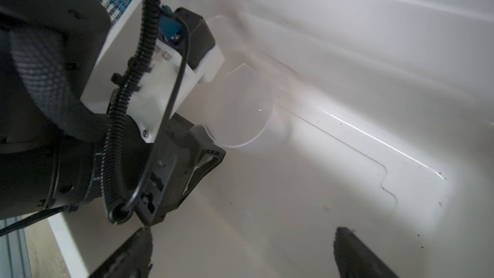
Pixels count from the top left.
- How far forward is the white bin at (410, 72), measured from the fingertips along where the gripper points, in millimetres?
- Estimated 78 mm.
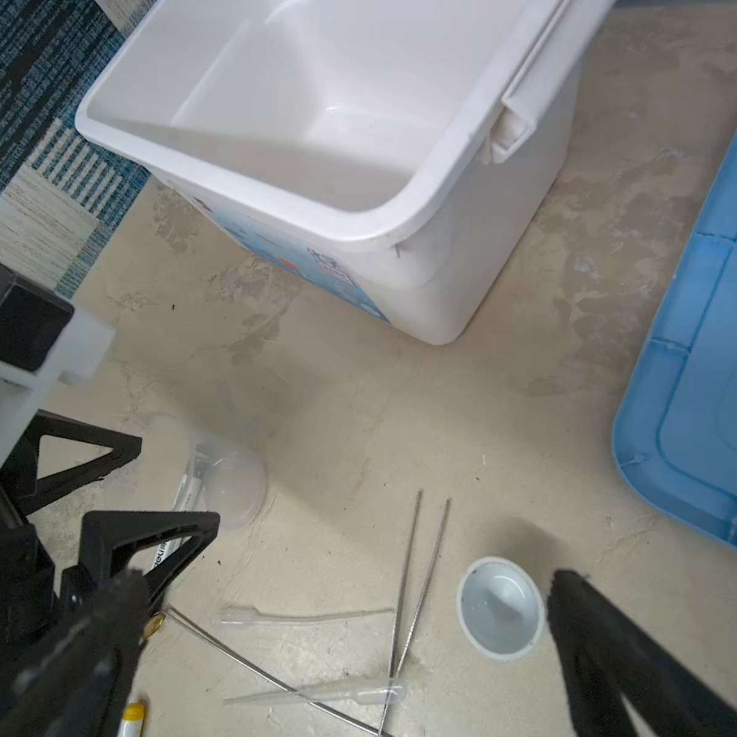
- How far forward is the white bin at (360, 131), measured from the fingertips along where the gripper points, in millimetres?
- Estimated 422 mm.
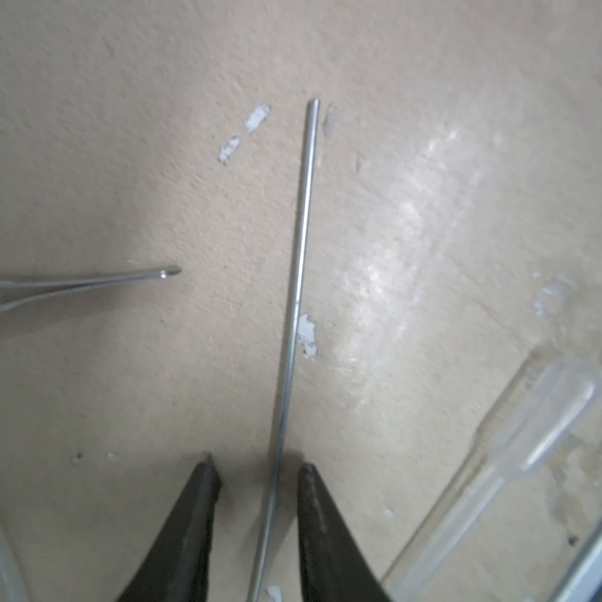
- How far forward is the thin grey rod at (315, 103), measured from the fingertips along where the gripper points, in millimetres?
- Estimated 28 mm.
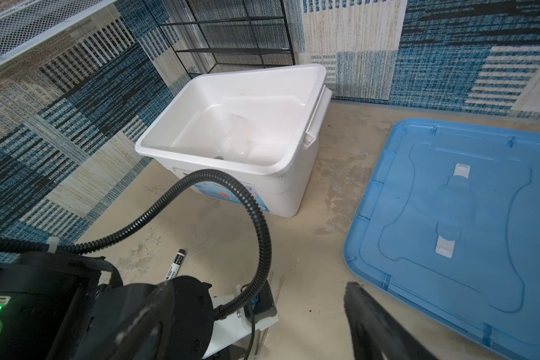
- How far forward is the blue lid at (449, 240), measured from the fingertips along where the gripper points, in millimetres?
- Estimated 166 mm.
